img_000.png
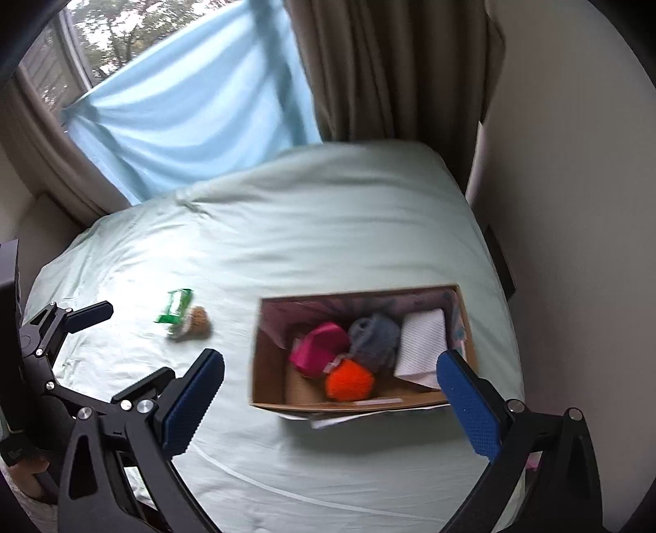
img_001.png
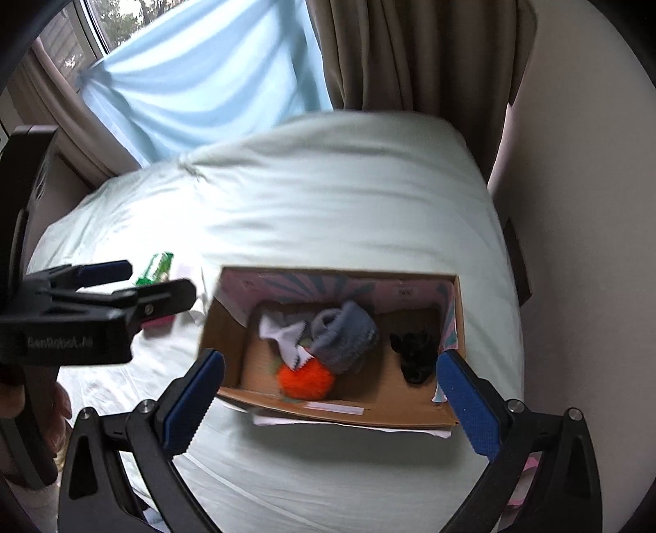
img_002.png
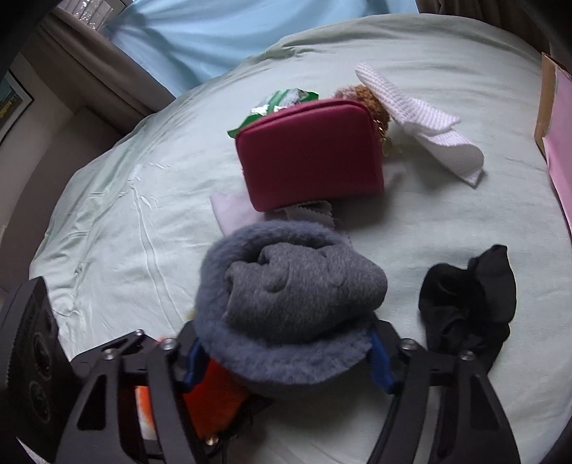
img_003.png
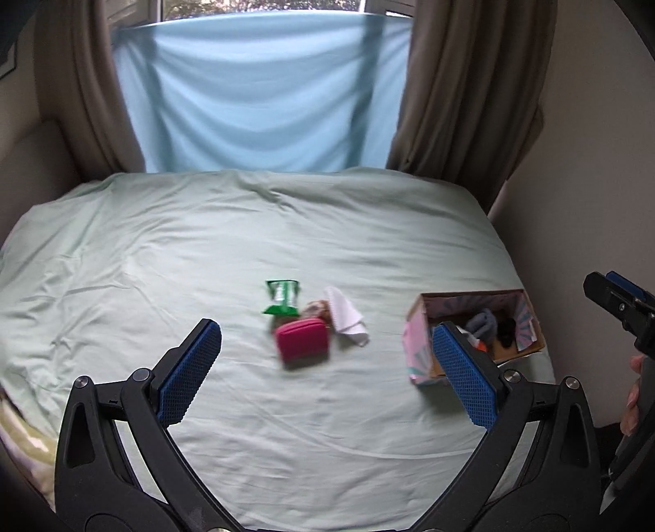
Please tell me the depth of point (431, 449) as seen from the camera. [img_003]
Roughly 380 mm
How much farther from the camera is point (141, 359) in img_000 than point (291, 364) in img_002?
405 mm
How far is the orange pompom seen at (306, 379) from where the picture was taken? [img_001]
Roughly 281 mm
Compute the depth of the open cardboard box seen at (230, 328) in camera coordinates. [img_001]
Roughly 339 mm
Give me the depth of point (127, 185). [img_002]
Roughly 442 mm
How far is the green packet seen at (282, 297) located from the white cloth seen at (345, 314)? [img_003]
Roughly 151 mm
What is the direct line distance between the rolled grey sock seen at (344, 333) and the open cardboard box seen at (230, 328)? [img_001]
Roughly 171 mm
